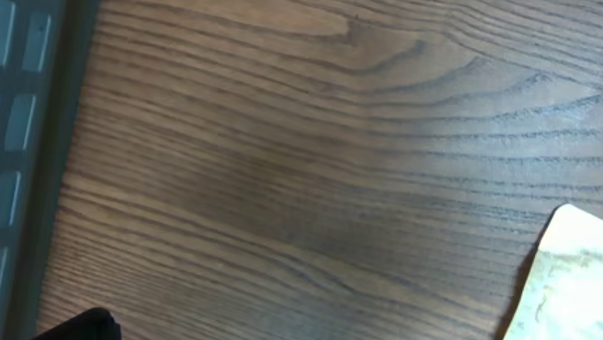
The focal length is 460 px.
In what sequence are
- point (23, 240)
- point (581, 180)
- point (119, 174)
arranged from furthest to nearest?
1. point (119, 174)
2. point (23, 240)
3. point (581, 180)

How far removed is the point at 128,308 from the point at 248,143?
0.118 meters

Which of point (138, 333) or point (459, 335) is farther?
point (138, 333)

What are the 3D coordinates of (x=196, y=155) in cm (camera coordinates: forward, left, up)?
(25.9, 5.6, 0.8)

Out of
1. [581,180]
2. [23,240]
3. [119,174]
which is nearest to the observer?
[581,180]

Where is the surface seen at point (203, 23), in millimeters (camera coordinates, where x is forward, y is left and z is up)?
(254, 52, 79)

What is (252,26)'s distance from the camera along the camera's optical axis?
248 mm

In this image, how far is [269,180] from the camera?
251 mm

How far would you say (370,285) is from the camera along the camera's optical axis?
242 millimetres

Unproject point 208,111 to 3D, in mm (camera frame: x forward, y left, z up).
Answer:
(256, 49, 32)

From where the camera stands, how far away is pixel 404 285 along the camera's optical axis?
238 mm

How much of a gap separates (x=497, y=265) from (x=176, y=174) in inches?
7.05

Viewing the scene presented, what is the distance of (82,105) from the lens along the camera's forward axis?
0.894ft

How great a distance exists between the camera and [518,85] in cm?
22.0

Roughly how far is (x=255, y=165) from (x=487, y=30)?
0.139 meters

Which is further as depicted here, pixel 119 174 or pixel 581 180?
pixel 119 174

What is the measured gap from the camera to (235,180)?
0.255m

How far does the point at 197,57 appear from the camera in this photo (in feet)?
0.840

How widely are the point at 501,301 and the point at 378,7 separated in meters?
0.164

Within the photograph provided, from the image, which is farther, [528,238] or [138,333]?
[138,333]

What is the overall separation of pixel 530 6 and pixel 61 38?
0.230 m

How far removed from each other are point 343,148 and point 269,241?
0.065 metres

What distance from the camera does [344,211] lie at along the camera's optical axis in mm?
243
